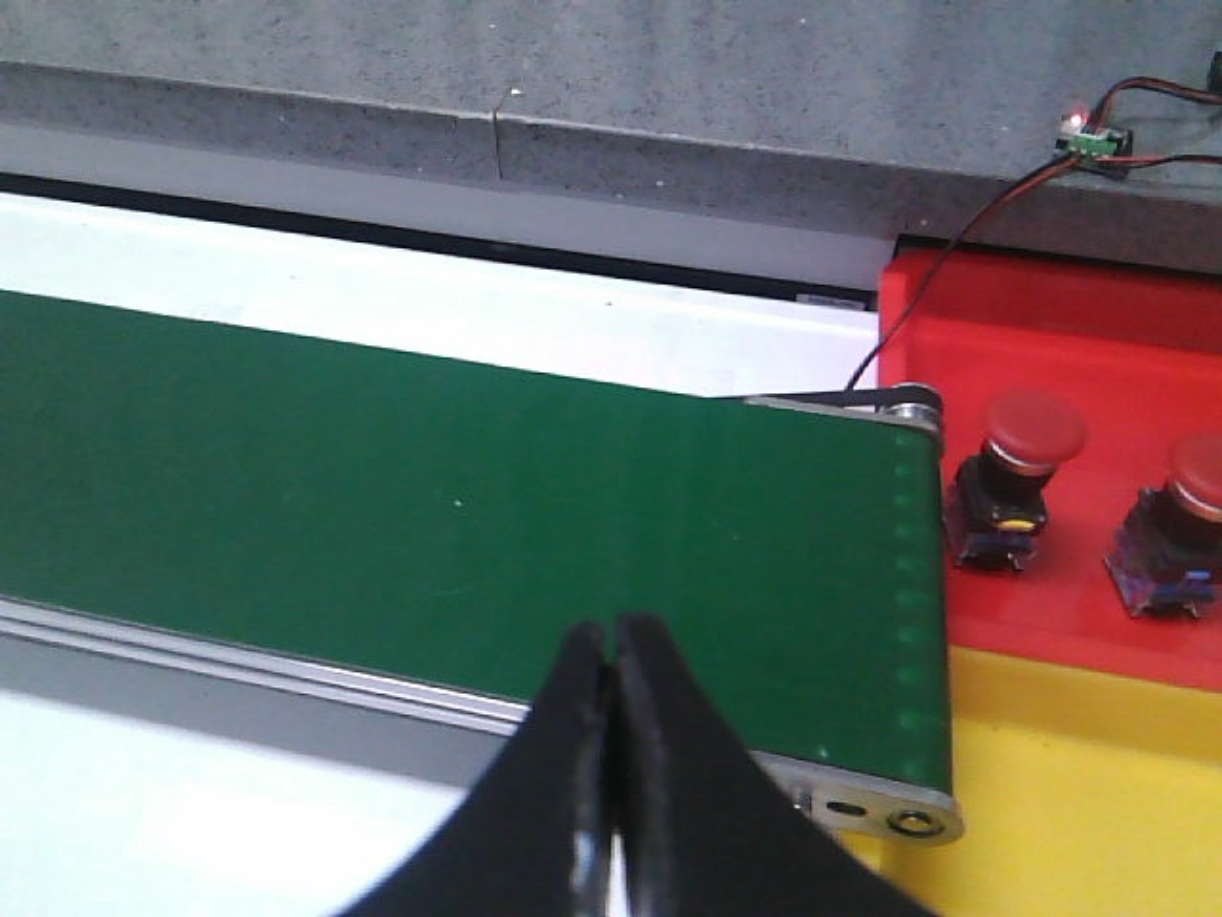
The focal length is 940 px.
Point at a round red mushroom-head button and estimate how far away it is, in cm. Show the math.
Position in the image: (1037, 430)
Edges: (986, 430), (1085, 430)
Size in the image = 1085 - 986 = 99 px
Real size ≈ 3.6 cm
Depth = focal length · real size / size in the image = 940 · 3.6 / 99 = 34.2 cm
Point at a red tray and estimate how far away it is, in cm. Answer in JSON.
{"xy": [1121, 342], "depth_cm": 51.2}
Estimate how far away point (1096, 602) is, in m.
0.397
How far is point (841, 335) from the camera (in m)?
0.522
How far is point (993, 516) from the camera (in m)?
0.381
